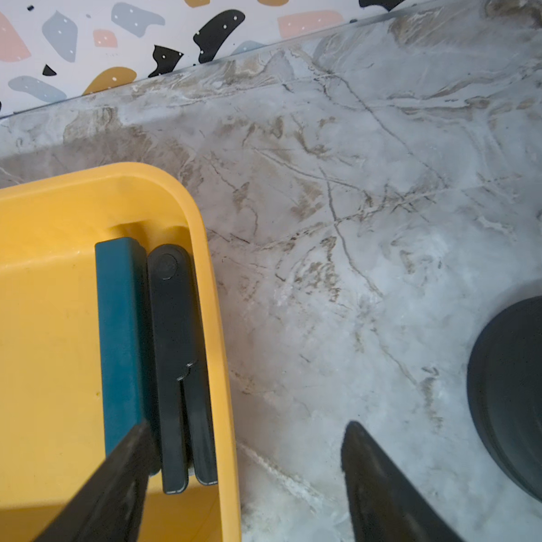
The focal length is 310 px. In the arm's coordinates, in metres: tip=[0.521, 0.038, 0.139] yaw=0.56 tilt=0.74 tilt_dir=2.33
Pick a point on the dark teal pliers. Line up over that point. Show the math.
Dark teal pliers: pixel (173, 331)
Spot straight below the gripper: (281, 392)
Error right in the picture: about -0.065 m
Error up in the picture: about 0.036 m
Picture right, in the arm's axes = (cos(yaw), sin(yaw)) = (cos(0.56), sin(0.56)) = (0.847, 0.531)
Picture up, in the arm's axes = (-sin(yaw), cos(yaw)) = (-0.531, 0.847)
Move = error right * picture right + error up * picture up = -0.065 * (0.847, 0.531) + 0.036 * (-0.531, 0.847) = (-0.074, -0.004) m
New position = tip + move = (0.521, 0.038) + (-0.074, -0.004) = (0.447, 0.034) m
Distance to move = sqrt((-0.074)^2 + (-0.004)^2) = 0.074 m
Already lined up (within 0.02 m)? 0.074 >= 0.02, so no
